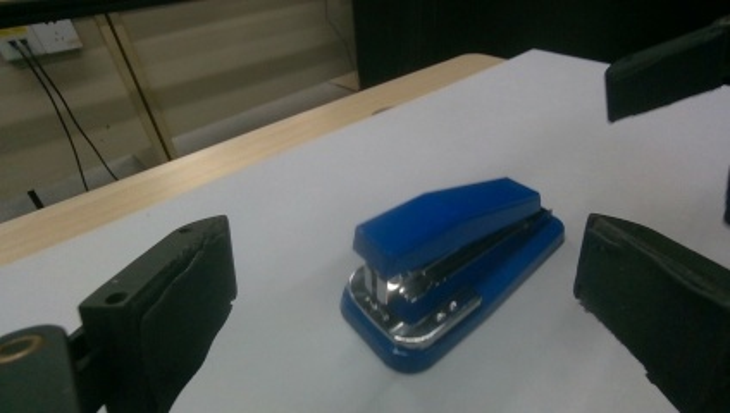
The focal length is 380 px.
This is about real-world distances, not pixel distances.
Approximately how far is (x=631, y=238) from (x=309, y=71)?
5.480 feet

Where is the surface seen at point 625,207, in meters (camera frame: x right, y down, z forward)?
(0.170, 0.000, 0.242)

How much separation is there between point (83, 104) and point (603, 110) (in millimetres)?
1310

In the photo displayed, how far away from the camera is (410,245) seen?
0.15 metres

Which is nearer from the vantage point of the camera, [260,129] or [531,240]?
[531,240]

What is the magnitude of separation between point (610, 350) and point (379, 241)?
0.385ft

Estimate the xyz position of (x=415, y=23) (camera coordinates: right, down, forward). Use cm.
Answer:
(15.9, -58.0, 117.5)

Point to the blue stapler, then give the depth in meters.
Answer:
(451, 262), 0.178 meters

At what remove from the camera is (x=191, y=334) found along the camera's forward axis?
0.07 meters

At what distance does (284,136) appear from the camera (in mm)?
395

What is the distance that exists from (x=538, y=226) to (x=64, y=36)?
4.255 ft

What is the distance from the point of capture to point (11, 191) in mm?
1045

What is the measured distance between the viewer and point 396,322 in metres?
0.17

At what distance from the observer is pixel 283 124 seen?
416 millimetres

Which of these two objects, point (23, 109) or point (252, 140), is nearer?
point (252, 140)

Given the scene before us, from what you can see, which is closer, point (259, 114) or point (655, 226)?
point (655, 226)

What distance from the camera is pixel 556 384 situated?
0.511 ft

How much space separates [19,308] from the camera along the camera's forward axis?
0.20m
